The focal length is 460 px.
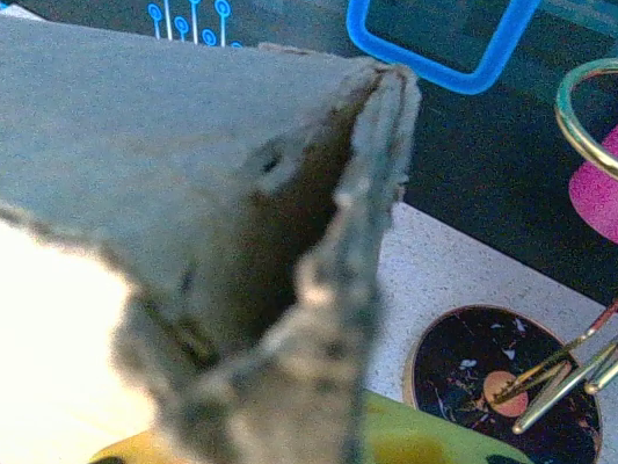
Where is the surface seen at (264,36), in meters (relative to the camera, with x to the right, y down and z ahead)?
(-0.043, -0.188, 0.437)

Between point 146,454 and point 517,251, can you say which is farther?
point 517,251

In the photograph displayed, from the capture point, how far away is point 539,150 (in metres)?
0.374

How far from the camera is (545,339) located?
0.394 metres

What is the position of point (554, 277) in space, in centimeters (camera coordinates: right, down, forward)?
(24.4, 4.6, 45.5)

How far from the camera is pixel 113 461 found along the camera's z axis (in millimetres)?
62

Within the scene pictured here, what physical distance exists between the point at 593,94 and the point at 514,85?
53mm

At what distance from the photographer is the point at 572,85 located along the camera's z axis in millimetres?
121

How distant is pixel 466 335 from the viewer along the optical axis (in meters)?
0.388

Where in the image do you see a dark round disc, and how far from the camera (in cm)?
(503,379), 36.9 cm

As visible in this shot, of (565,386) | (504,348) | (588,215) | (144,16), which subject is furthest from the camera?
(144,16)

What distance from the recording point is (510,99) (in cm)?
35.9

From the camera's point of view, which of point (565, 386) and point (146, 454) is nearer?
point (146, 454)

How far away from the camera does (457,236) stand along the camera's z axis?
0.473 metres

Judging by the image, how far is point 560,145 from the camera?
1.191ft

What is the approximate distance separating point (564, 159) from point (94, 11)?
53.5 centimetres

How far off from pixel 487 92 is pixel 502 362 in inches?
8.67

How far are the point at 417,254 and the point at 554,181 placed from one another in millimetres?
136
